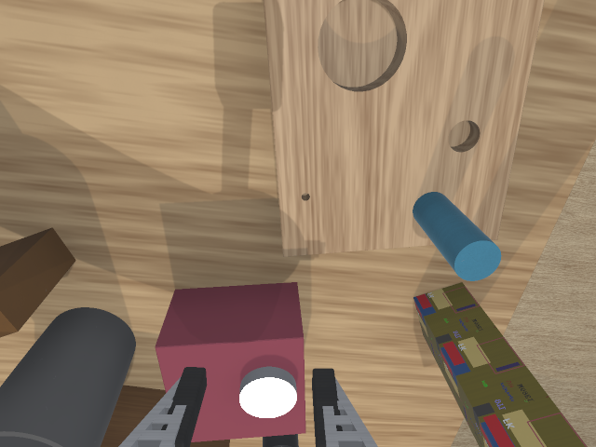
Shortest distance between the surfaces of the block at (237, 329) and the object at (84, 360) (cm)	3.4
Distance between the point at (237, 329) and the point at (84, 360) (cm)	9.6
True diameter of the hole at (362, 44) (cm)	4.5
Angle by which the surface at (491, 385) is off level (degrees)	90
